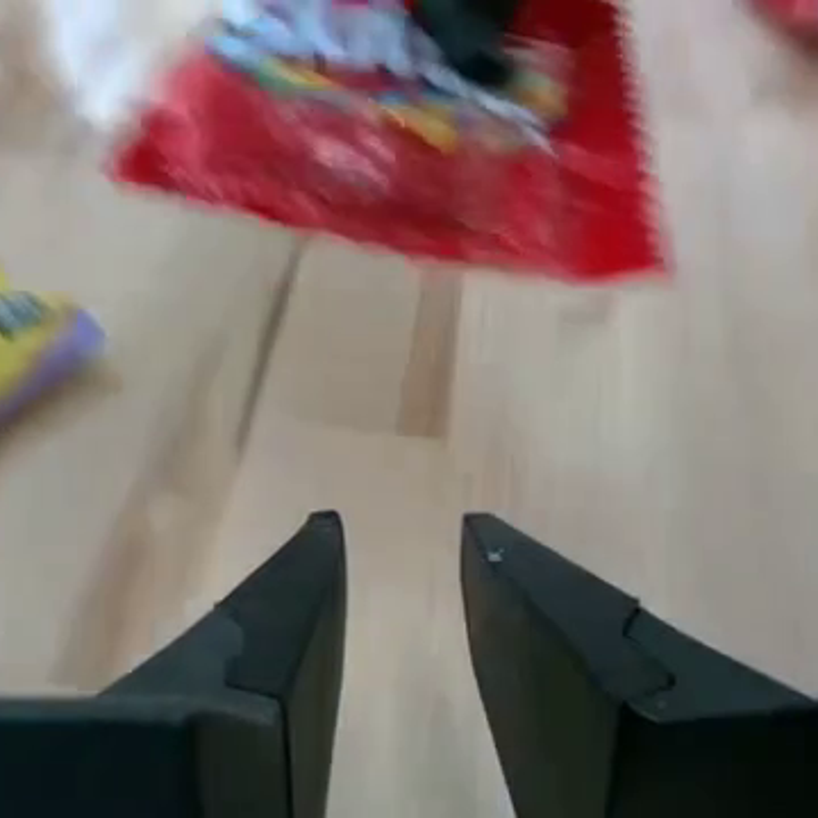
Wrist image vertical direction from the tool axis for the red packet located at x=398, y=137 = up
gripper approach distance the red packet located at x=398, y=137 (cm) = 1.9
